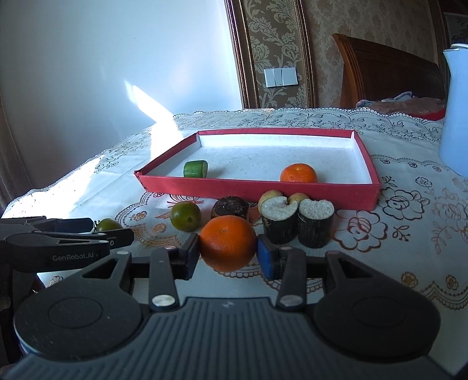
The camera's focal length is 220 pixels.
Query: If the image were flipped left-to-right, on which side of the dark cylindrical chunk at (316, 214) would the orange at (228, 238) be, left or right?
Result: right
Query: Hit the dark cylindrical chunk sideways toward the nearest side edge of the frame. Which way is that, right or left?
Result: right
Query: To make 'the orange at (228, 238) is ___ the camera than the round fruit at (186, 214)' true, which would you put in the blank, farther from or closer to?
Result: closer to
